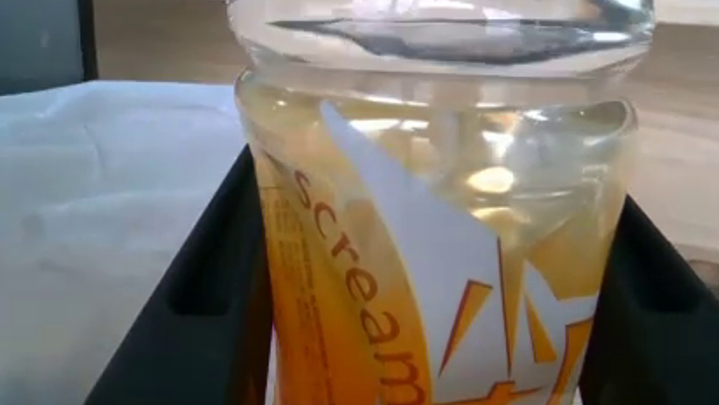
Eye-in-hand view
> What distance is the spot at pixel (246,311) from the camera at, in cm? Digits only.
8.3
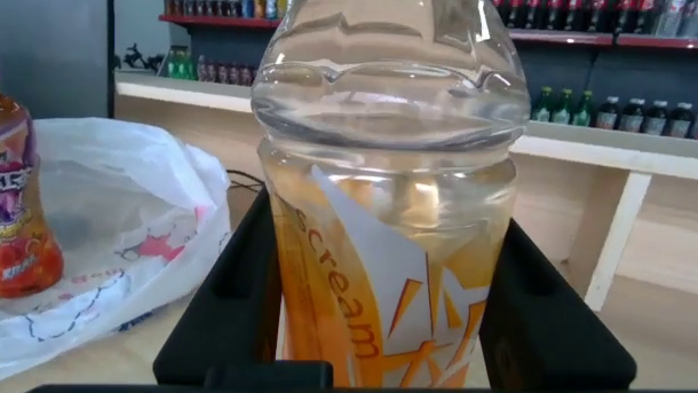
> What distance is the spot at pixel (613,62) from the camera at, in cm? Digits only.
155.4
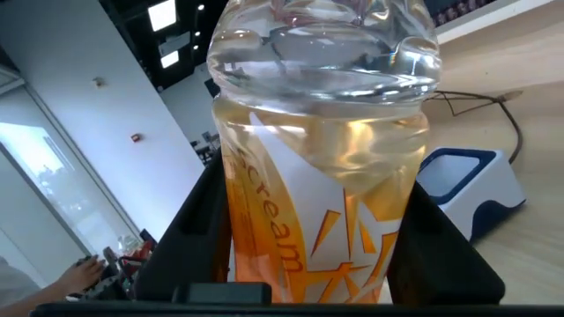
> What distance is the spot at pixel (521,218) from the camera at, in cm? Digits only.
30.5
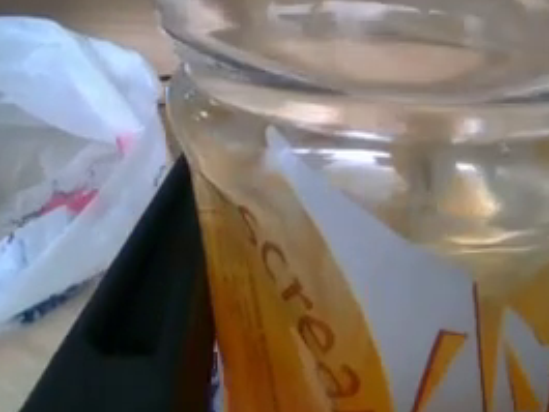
> What distance is the spot at pixel (1,42) from the camera at, in cm? Digits only.
54.3
